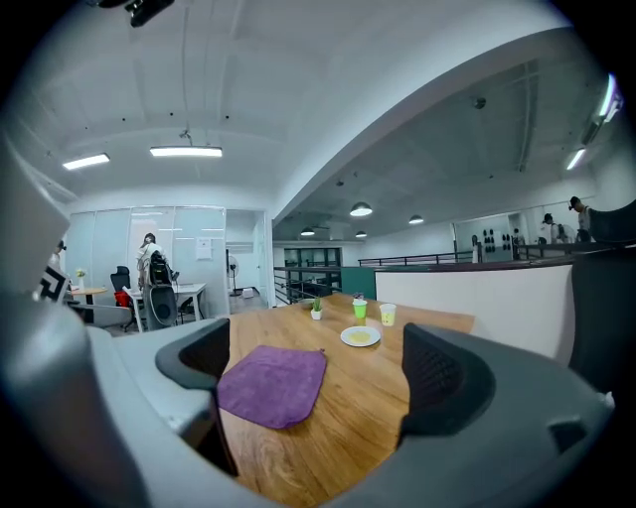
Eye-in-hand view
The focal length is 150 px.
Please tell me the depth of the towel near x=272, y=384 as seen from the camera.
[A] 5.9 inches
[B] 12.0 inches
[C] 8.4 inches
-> B
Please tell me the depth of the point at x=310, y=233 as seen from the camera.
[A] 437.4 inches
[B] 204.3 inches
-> B
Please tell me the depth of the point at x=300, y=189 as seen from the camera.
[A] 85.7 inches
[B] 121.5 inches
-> A
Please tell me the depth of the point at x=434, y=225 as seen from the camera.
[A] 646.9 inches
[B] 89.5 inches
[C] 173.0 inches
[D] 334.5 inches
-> C
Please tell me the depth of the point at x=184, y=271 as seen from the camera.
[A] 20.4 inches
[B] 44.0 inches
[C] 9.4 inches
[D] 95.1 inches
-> D
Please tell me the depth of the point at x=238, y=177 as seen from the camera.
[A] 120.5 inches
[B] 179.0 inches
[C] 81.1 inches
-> A
